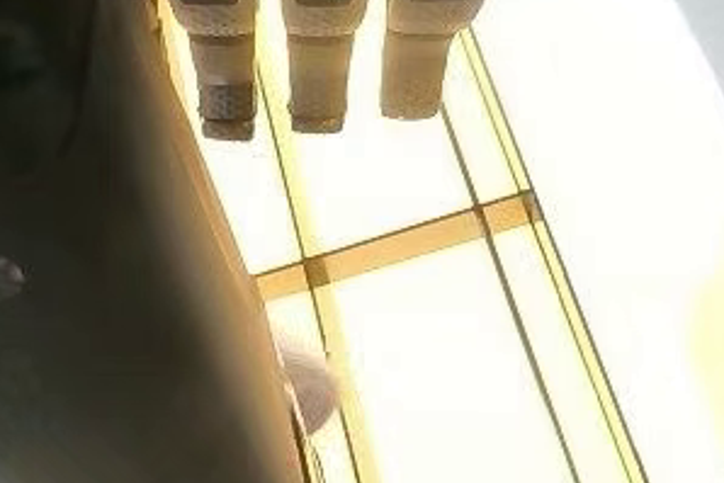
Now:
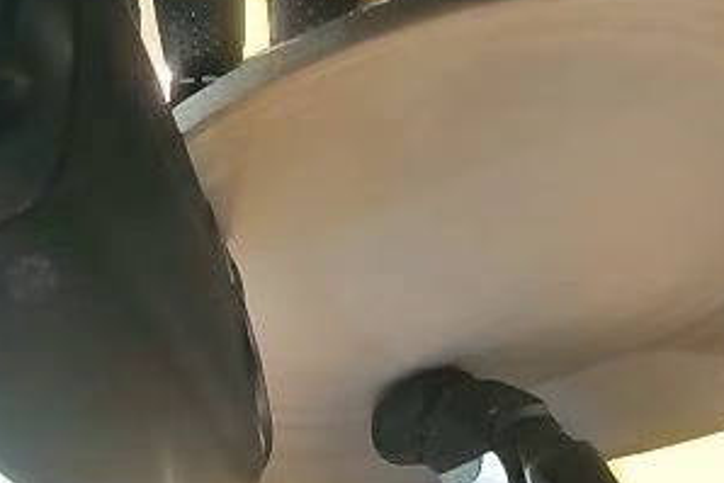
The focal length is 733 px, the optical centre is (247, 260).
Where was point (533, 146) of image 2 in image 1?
hidden
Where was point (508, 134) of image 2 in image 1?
hidden
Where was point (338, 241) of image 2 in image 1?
out of view
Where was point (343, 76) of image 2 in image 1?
out of view
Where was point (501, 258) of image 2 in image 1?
hidden
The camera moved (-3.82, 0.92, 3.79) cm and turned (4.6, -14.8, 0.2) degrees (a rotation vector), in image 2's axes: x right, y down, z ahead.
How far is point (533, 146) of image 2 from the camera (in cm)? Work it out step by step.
Match in image 1: hidden, so can't triangulate
Depth ≈ 11.9 cm
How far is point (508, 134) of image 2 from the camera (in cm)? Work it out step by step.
Match in image 1: hidden, so can't triangulate
Depth ≈ 11.6 cm
